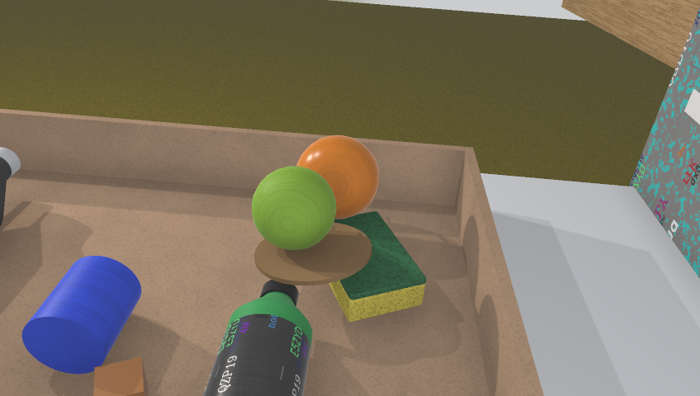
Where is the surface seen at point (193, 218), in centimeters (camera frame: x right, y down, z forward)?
(-16.6, 2.2, 57.1)

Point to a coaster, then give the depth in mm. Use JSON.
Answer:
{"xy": [316, 258], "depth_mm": 447}

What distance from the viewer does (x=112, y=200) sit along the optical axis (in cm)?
59.1

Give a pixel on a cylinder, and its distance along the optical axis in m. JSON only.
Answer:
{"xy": [82, 315], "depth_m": 0.374}

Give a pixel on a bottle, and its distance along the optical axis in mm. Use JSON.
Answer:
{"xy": [264, 347], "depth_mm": 348}

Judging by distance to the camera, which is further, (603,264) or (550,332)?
(603,264)

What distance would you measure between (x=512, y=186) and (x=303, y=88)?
2.370m

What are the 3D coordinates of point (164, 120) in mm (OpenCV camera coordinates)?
(-861, -362, 2493)

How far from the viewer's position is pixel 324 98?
2826 millimetres

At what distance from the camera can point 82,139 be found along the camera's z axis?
607 millimetres

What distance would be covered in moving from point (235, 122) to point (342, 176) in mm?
2115

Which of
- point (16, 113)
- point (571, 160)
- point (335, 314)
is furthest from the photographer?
point (571, 160)

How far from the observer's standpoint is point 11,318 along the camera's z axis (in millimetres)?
439

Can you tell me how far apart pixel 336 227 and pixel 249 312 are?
14.3 centimetres

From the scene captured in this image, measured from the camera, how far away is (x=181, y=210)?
0.581m

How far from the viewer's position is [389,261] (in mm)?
479

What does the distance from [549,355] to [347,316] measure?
0.558ft

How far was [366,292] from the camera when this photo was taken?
444 mm

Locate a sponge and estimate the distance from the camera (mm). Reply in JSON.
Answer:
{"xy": [381, 275], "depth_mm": 463}

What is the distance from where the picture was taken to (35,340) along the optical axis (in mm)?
380

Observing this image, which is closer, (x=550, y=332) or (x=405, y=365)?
(x=405, y=365)
